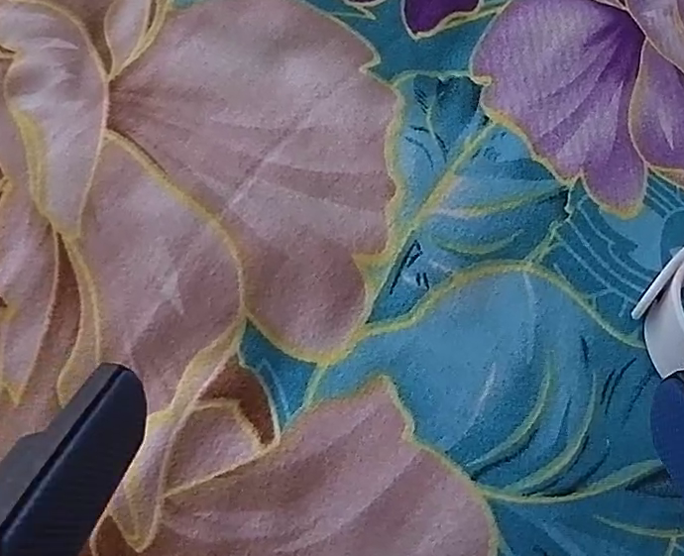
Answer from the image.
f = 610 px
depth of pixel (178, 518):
5.2 in.
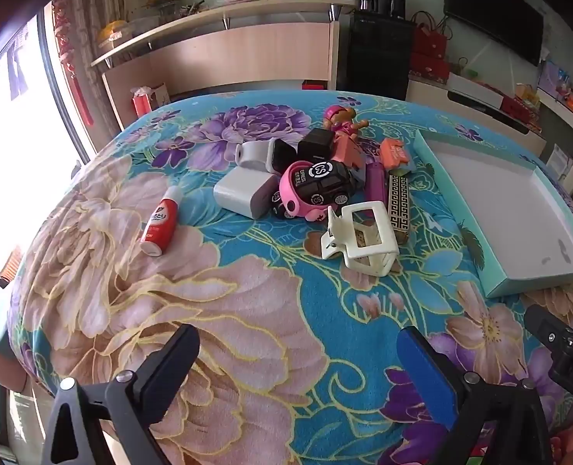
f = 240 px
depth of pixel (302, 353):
5.0 in.
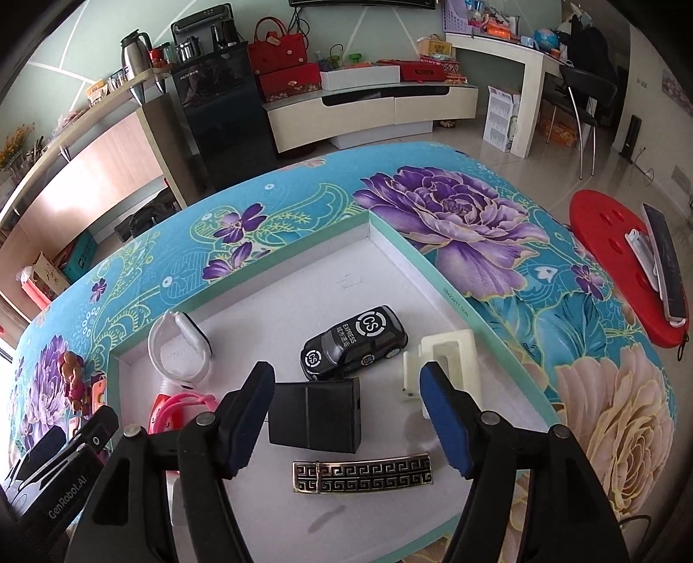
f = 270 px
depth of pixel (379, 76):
39.1 in.
